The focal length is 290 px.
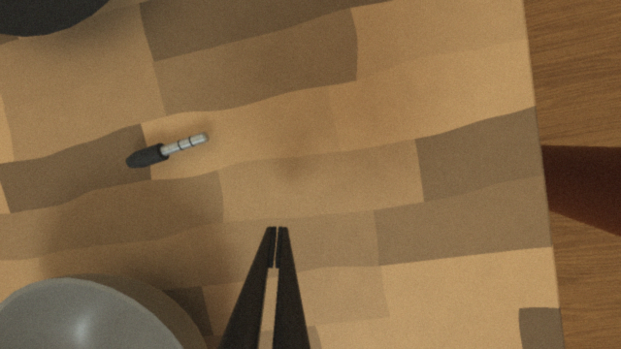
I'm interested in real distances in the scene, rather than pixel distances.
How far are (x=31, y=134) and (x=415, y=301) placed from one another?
26.7 cm

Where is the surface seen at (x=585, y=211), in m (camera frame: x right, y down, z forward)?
(0.281, 0.038, 0.295)

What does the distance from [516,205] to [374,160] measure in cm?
7.7

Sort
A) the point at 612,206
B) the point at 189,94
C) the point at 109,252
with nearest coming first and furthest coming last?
the point at 189,94
the point at 109,252
the point at 612,206

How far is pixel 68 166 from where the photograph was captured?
19.0cm

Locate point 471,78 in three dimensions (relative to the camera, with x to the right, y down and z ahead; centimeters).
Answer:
(8.2, -4.9, 14.8)

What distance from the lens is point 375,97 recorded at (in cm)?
15.6

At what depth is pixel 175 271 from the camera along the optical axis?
18.7 centimetres

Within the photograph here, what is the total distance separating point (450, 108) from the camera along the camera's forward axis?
0.495 ft

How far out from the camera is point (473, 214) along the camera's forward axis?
0.509 ft

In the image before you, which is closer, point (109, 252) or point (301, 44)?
point (301, 44)

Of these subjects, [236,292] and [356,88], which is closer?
[356,88]

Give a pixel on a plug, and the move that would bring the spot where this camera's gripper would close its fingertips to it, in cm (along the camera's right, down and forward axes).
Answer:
[164, 150], offset (-6.9, -4.3, 2.1)

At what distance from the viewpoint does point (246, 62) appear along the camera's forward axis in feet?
0.539

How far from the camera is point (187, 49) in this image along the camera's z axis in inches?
6.64

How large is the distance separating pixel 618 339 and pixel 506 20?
1310mm

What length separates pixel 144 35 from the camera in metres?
0.172

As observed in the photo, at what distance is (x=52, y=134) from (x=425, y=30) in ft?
0.777
